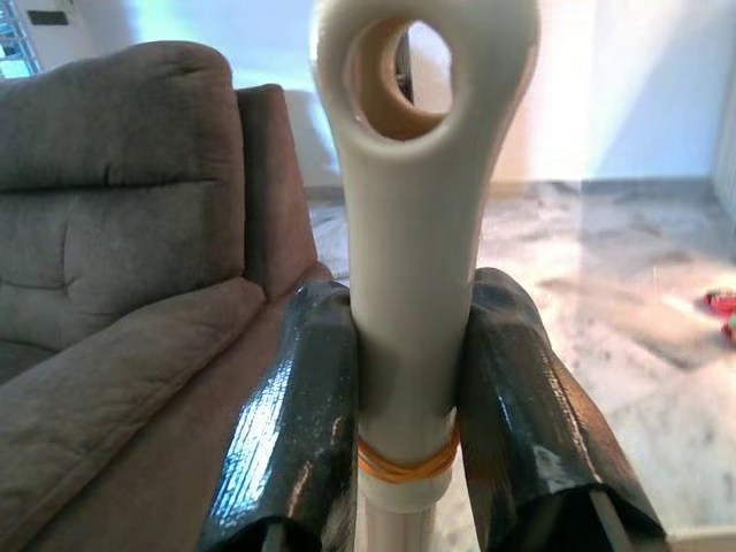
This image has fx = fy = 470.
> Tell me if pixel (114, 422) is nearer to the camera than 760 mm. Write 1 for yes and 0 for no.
1
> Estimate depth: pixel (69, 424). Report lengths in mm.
529 mm
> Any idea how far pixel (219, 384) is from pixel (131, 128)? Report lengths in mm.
455 mm
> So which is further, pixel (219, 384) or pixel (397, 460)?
pixel (219, 384)
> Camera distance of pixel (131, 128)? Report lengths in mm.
782 mm
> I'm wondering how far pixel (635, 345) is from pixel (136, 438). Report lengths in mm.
1288 mm
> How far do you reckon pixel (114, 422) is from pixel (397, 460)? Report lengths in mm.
579 mm
